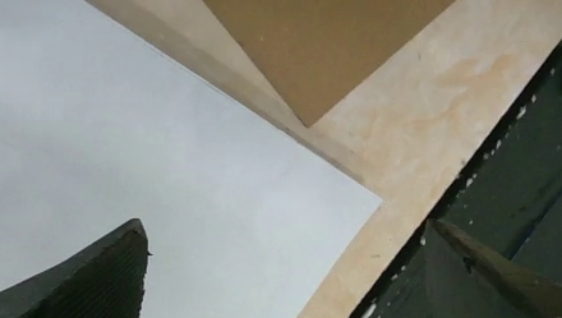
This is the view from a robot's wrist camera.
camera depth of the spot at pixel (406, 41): 31 cm
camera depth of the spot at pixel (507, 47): 33 cm
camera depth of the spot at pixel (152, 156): 29 cm
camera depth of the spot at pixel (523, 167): 35 cm
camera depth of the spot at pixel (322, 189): 32 cm
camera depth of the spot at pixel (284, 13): 29 cm
